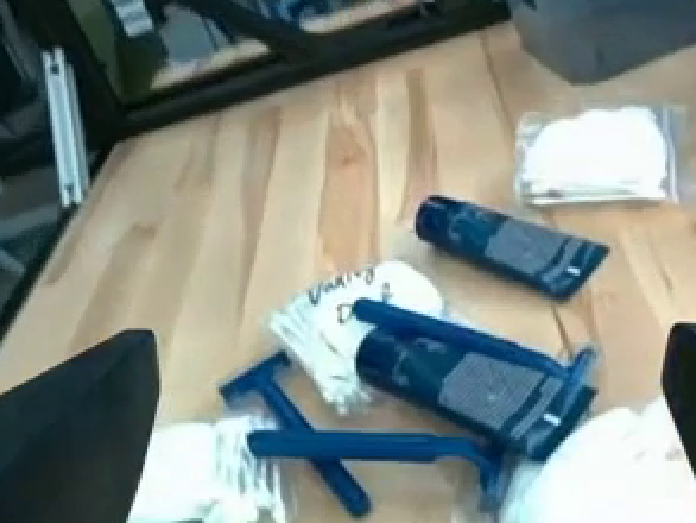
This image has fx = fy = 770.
Point [457, 488] lies at roughly 31.8 cm from the camera.
The camera sees point [226, 210] at a depth of 58.4 cm.
Seen from the camera, point [338, 34] lies at a depth of 75.3 cm.
